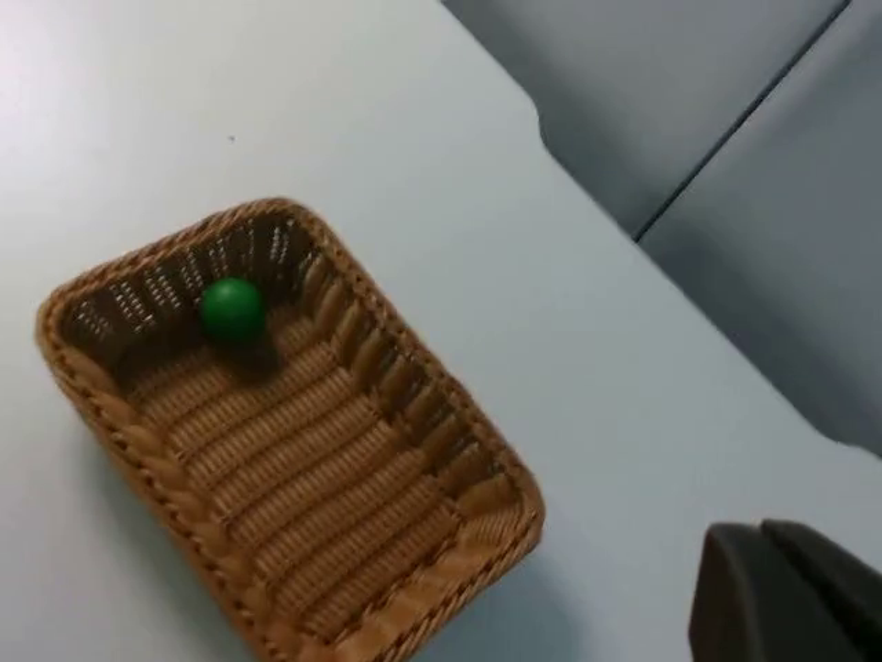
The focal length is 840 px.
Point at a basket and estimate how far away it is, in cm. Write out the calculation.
Pixel: (283, 208)
Edge pixels: (149, 245), (442, 626)
Span in the image = sqrt((442 - 149)^2 + (626 - 245)^2) = 481 px
Real span ≈ 29.4 cm
Depth = focal length * real span / span in the image = 840 * 29.4 / 481 = 51.3 cm
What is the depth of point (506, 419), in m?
0.617
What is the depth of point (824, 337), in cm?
72.9
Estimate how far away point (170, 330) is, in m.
0.567
